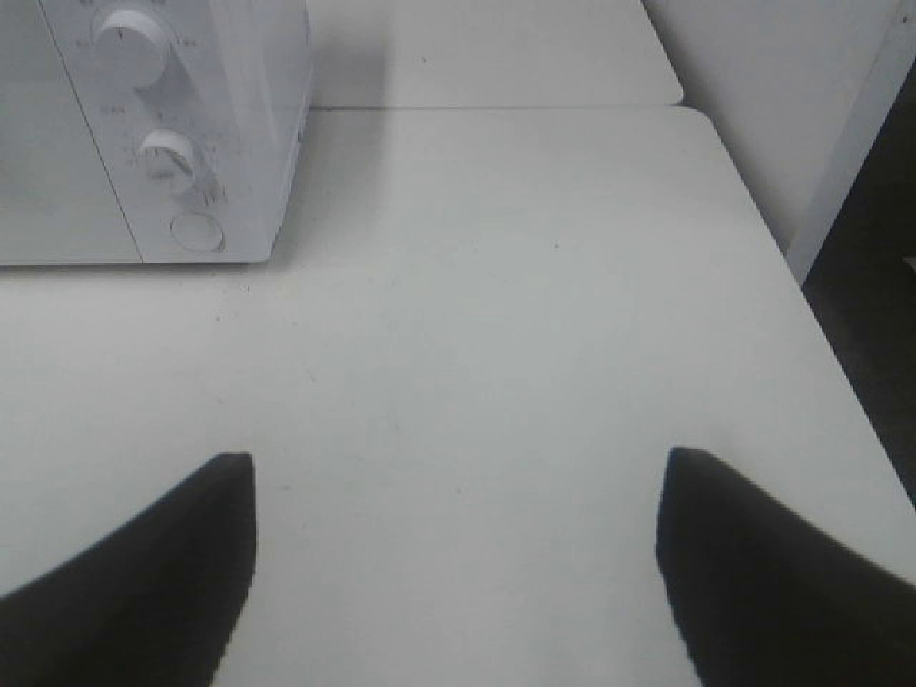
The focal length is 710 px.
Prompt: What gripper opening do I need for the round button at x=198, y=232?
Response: Approx. 3.5 cm.

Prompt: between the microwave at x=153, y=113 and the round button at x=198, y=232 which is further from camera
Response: The round button.

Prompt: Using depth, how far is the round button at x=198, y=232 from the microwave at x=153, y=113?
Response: Approx. 9.4 cm.

